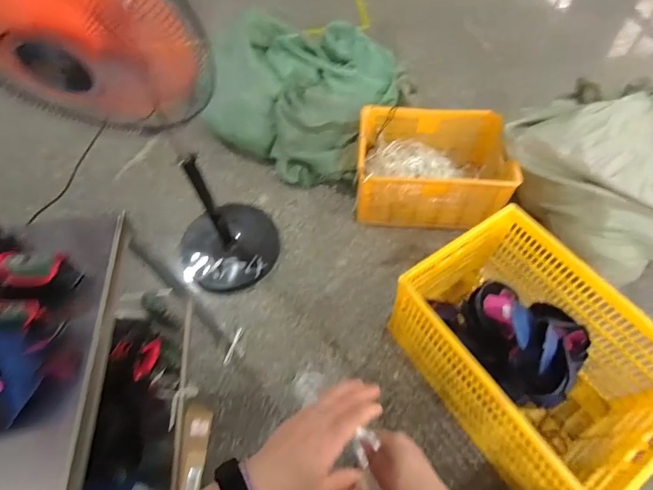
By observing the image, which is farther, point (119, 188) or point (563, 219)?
point (119, 188)

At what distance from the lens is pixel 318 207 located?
1694 mm

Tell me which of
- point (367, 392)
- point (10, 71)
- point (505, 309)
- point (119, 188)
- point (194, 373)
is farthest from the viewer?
point (119, 188)

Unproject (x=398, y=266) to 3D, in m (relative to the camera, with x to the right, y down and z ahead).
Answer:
(0.293, 0.085, 1.498)

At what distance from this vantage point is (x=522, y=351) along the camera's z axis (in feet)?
3.364

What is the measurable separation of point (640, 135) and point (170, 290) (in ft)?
5.208

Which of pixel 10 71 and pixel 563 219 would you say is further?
pixel 563 219

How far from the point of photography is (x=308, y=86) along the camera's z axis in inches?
66.64

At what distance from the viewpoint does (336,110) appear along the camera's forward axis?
68.08 inches

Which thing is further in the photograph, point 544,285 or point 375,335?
point 375,335

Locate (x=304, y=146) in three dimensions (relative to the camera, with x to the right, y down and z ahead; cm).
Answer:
(-10.2, -45.6, 168.5)

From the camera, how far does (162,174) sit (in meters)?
1.734

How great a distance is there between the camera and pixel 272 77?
1.630 m

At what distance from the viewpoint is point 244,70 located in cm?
168.1

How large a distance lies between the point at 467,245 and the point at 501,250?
7.93 inches

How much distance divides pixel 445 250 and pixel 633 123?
0.779 m

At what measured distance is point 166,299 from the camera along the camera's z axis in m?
1.067

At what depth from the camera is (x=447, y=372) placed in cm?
108.9

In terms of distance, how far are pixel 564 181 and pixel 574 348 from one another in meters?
0.594

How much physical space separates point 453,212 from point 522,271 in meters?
0.364

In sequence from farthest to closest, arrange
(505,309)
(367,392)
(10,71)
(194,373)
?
(194,373), (505,309), (10,71), (367,392)

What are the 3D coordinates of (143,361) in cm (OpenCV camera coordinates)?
(-43.2, 27.3, 89.5)

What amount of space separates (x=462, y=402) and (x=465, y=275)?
0.525 metres
